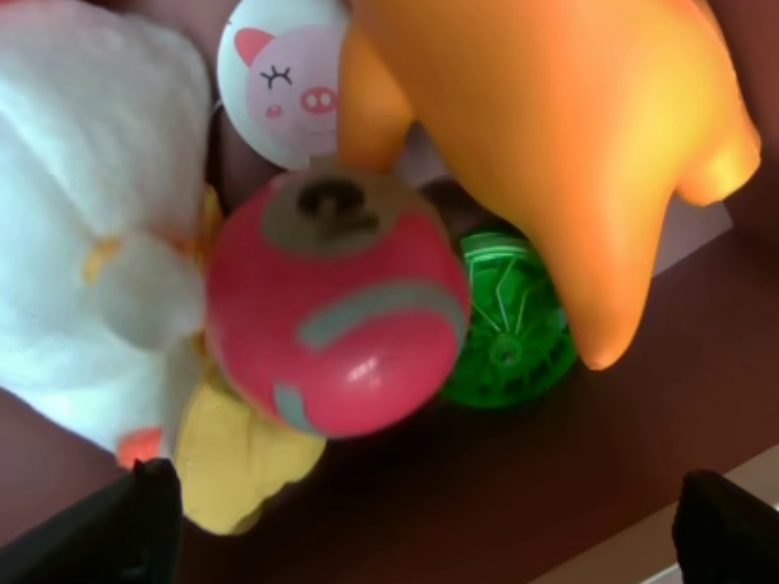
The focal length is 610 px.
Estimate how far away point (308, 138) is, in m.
0.165
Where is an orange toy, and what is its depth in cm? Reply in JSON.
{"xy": [532, 44], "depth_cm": 10.7}
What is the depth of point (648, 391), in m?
0.158
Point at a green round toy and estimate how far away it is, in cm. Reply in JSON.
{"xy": [519, 350], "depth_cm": 17.1}
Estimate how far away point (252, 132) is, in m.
0.165
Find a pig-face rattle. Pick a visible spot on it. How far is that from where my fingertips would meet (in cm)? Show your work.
Where the fingertips would meet: at (427, 490), depth ≈ 9.5 cm
Pig-face rattle: at (340, 308), depth ≈ 11.4 cm
Ahead = object depth - fingertip depth = 11.4 - 9.5 = 1.9 cm
Right of the fingertips ≈ -1.6 cm
Down from the fingertips ≈ -2.7 cm
Straight-line distance = √(ahead² + right² + down²) = √(1.9² + (-1.6)² + (-2.7)²) = 3.7 cm
